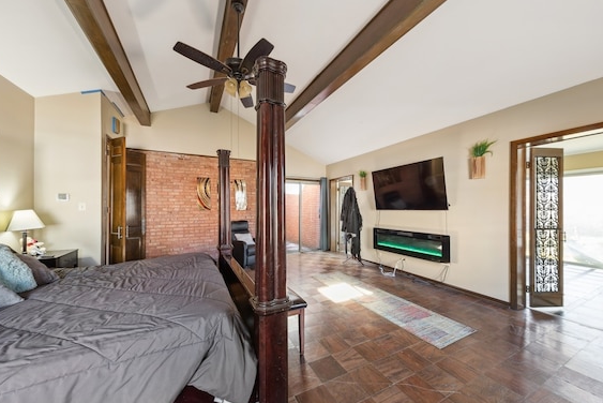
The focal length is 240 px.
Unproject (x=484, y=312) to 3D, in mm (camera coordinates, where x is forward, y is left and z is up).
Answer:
(2905, -2175, -1329)

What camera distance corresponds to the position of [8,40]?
2.27 meters

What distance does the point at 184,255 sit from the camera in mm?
2699

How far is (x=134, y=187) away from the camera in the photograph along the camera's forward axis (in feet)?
14.9

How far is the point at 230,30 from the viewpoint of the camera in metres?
2.67

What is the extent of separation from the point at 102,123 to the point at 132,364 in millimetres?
3779

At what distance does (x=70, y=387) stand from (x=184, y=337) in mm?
453

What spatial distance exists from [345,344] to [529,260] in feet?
8.99

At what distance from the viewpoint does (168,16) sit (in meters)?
2.52

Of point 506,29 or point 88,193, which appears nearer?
point 506,29

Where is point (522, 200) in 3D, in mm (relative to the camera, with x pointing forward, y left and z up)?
(3091, -2719, -6)

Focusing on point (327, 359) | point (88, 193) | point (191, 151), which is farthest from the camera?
point (191, 151)

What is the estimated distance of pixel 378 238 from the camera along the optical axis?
497cm

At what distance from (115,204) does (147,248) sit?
4.63ft

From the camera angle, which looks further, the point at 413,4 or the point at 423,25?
the point at 423,25

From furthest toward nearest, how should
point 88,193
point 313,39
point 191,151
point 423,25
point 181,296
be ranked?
point 191,151 > point 88,193 > point 313,39 > point 423,25 > point 181,296

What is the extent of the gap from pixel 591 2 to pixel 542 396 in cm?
284

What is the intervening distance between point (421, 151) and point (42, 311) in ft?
15.6

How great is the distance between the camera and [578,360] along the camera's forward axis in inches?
78.5

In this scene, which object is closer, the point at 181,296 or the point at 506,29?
the point at 181,296

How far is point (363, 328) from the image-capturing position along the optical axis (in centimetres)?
247

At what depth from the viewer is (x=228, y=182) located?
292 cm

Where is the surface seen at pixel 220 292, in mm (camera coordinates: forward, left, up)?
(1660, 573, -639)
